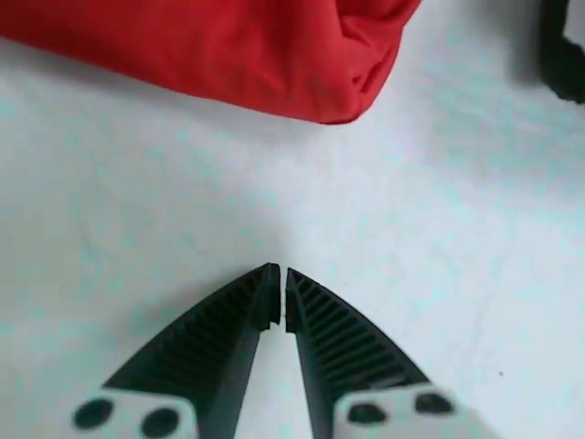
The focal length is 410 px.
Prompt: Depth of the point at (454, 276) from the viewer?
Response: about 5.3 inches

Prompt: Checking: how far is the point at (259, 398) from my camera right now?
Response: about 5.1 inches

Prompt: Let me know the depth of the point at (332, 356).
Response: about 3.6 inches

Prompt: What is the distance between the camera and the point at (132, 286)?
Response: about 4.8 inches

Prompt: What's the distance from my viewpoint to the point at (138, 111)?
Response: about 4.7 inches

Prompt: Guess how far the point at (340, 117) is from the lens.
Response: about 4.7 inches

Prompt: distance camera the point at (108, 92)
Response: about 4.7 inches

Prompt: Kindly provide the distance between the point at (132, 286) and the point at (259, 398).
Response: about 2.0 inches

